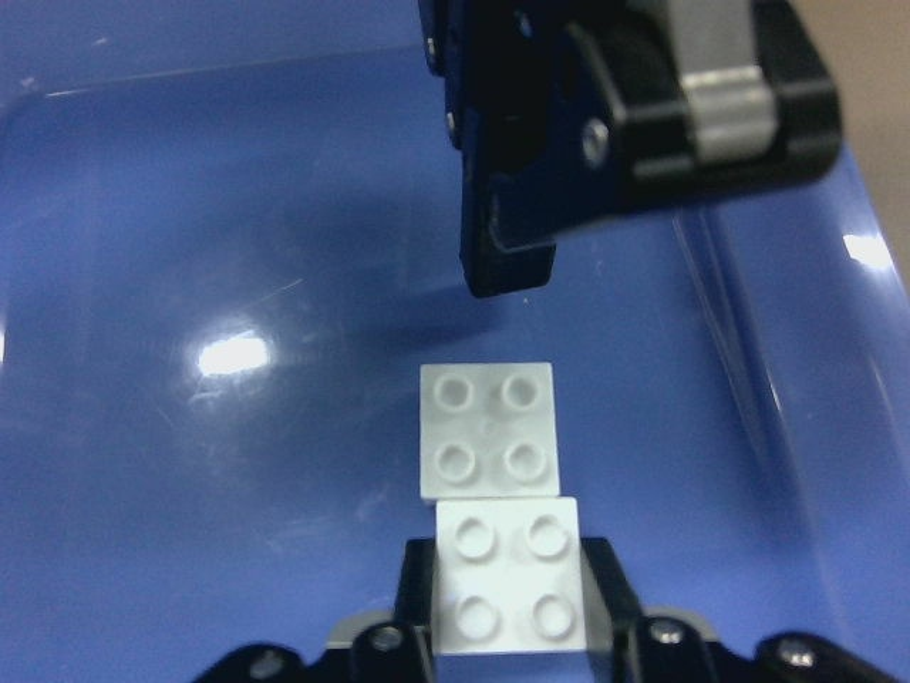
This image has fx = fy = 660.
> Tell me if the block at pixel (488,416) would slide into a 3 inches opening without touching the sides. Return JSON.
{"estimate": true}
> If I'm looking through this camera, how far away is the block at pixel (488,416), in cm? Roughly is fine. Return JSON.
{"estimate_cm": 16}
